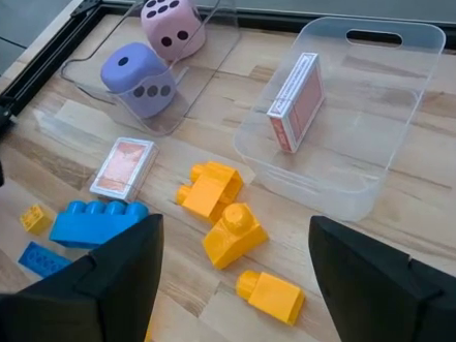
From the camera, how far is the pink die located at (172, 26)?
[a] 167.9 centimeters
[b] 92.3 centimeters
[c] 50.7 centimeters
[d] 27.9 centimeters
c

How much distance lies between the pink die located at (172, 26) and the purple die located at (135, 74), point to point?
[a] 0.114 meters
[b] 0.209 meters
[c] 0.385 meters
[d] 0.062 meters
a

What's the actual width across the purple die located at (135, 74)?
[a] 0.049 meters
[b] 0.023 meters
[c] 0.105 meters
c

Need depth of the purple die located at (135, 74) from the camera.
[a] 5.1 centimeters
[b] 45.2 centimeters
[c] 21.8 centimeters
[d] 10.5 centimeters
b

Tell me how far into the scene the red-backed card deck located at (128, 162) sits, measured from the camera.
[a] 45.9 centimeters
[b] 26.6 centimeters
a

